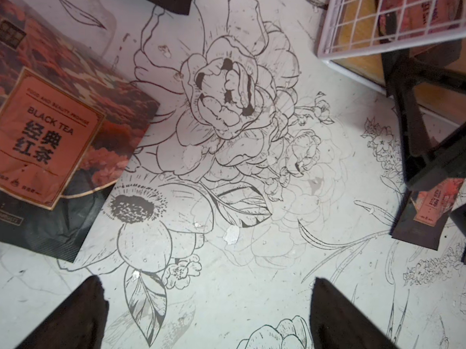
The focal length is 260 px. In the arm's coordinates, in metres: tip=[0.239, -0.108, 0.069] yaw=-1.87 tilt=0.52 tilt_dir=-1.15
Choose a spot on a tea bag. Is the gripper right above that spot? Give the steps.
Tea bag: pixel (26, 155)
Going straight down, the gripper lands at: (167, 224)
Offset right in the image ≈ -0.065 m
Offset up in the image ≈ 0.043 m
Image right, in the arm's axes = (cos(yaw), sin(yaw)) = (cos(-1.87), sin(-1.87)) = (-0.295, -0.956)
Image up, in the arm's axes = (-sin(yaw), cos(yaw)) = (0.956, -0.295)
Move = offset right × image right + offset up × image up = -0.065 × (-0.295, -0.956) + 0.043 × (0.956, -0.295) = (0.060, 0.049) m
Target = tip + move = (0.239, -0.108) + (0.060, 0.049) = (0.299, -0.059) m
Distance to move = √(0.060² + 0.049²) = 0.077 m
Lined up (within 0.02 m)? 0.077 ≥ 0.02, so no
